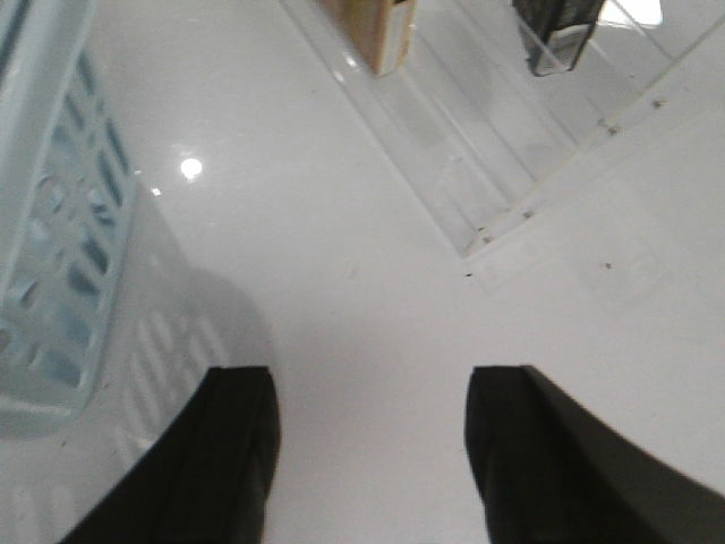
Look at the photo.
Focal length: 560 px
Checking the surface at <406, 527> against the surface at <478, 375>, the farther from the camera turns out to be the surface at <406, 527>.
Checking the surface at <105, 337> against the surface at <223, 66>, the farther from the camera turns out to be the surface at <223, 66>.
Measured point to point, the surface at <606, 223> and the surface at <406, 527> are 0.224 meters apart.
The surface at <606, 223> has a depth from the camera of 0.365 meters.
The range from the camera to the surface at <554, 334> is 0.335 meters.
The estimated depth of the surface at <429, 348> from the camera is 0.328 meters.
